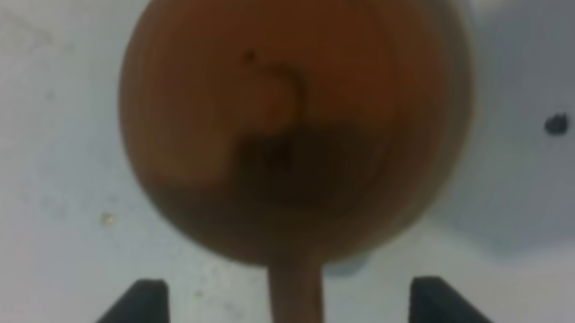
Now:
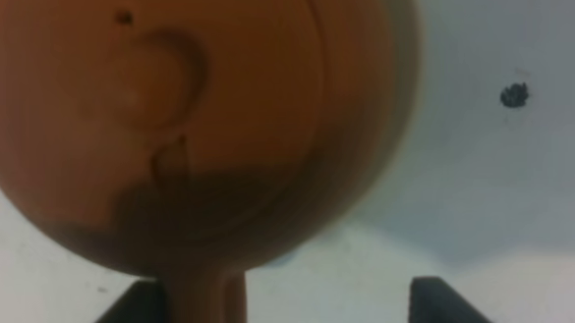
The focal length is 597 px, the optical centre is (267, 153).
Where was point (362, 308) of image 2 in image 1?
hidden
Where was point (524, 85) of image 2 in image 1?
[565, 115]
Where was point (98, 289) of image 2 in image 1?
[196, 293]
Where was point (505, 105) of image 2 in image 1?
[549, 132]
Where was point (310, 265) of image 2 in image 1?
[378, 273]
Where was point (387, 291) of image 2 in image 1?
hidden
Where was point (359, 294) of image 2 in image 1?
hidden
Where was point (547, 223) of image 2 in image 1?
out of view
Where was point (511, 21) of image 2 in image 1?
[550, 60]
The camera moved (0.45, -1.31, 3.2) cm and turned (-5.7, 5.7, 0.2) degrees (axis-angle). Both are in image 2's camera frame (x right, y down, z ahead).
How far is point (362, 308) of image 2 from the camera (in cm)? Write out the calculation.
In image 1: hidden, so can't triangulate
Depth by eye ~ 17.7 cm
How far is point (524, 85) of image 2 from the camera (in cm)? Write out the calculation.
In image 1: (565, 115)
Lens distortion: small
Without the rotation = (565, 115) rotated by (5.7, -5.7, -0.2) degrees = (497, 57)
Parallax in y = 57 - 85 = -28 px
Pixels from centre = 57 - 153 = -96 px
Depth = (focal length * move down - pixels from centre * move ahead) / parallax = (597 * (-1.31) - (-96) * 3.2) / (-28) = (-782.07 - (-307.2)) / (-28) = -474.87 / (-28) = 17.0 cm
